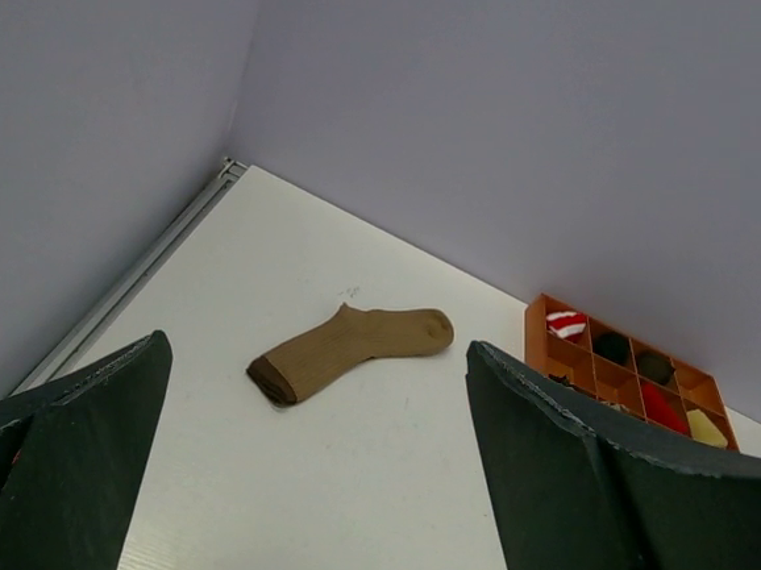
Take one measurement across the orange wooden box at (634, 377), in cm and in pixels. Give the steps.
Physical size ≈ 35.9 cm
Endpoints: (525, 324), (730, 424)
Size in pixels = √((730 - 525)² + (424 - 324)²) = 228 px
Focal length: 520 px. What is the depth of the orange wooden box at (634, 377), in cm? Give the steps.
Depth = focal length × physical size / size in pixels = 520 × 35.9 / 228 = 81.9 cm
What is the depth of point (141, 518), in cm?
48.2
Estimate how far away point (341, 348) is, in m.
0.69
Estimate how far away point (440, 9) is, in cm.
65.5
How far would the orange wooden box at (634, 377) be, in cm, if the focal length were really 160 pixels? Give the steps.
Depth = focal length × physical size / size in pixels = 160 × 35.9 / 228 = 25.2 cm
